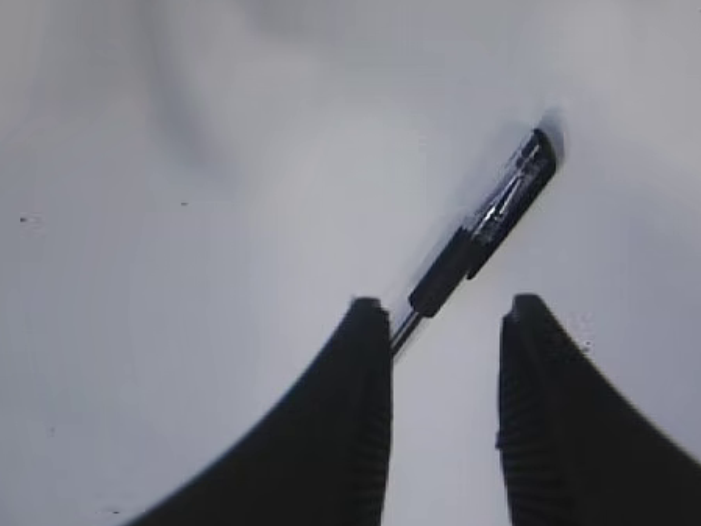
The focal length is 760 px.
The pen is on the left or the right of the end effector? Reply in plain English.
Answer:
The answer is right.
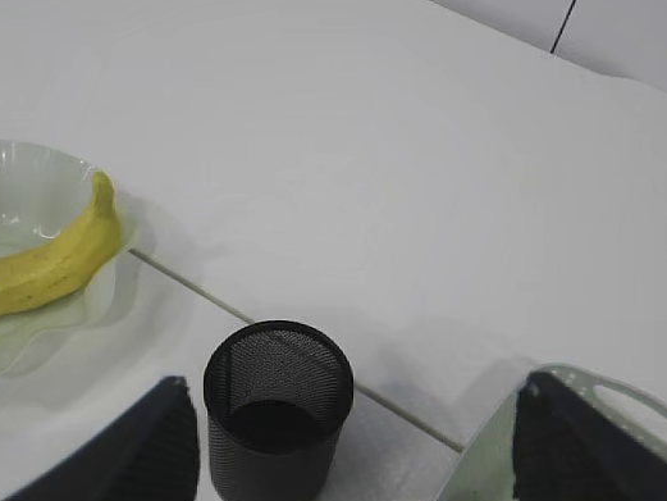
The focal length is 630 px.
The pen holder at pixel 278,417 is on the left or the right of the end effector? Reply in plain English.
Answer:
The answer is left.
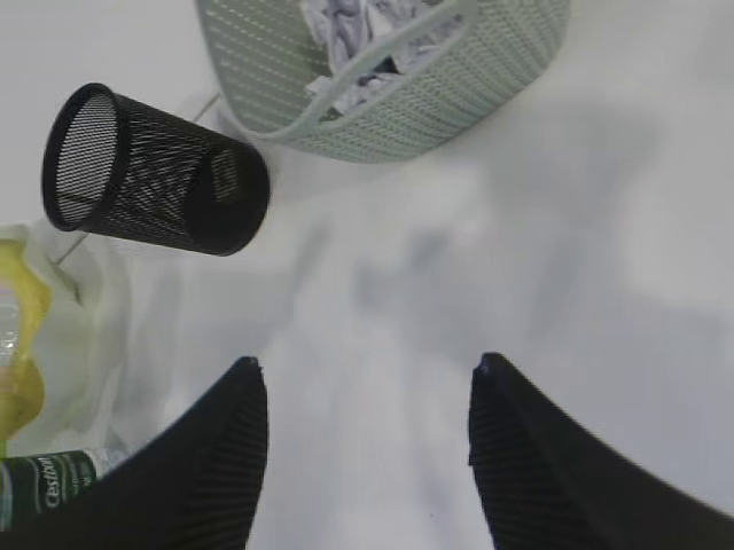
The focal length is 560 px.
The basket at pixel 460,80 is on the left or the right of the end effector? Reply in plain English.
Answer:
The answer is right.
